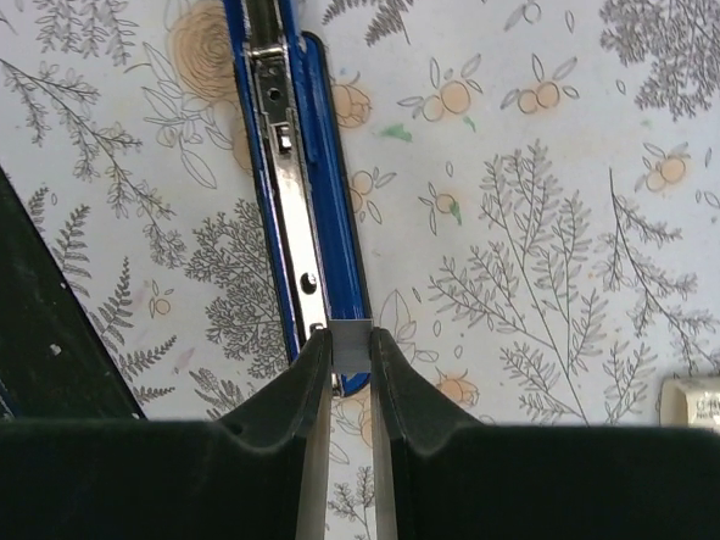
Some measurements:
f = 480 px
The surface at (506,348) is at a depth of 8.7 inches.
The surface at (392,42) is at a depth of 7.5 inches.
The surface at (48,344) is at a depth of 9.4 inches.
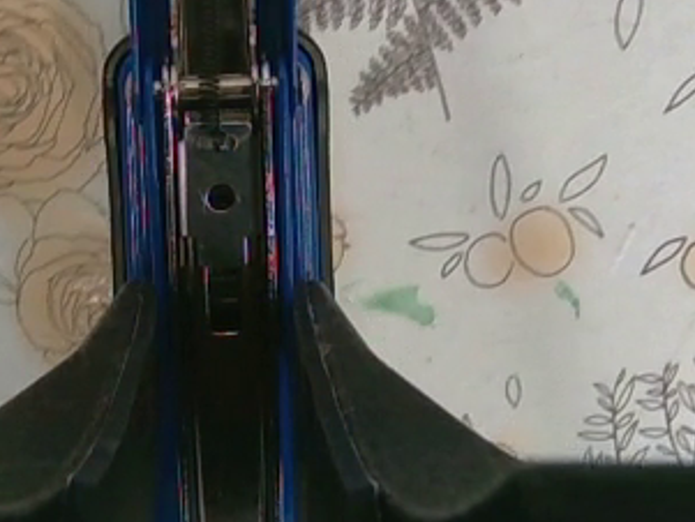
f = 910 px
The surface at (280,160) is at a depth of 5.0 inches.
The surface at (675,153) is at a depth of 6.5 inches.
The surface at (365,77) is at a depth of 6.1 inches.
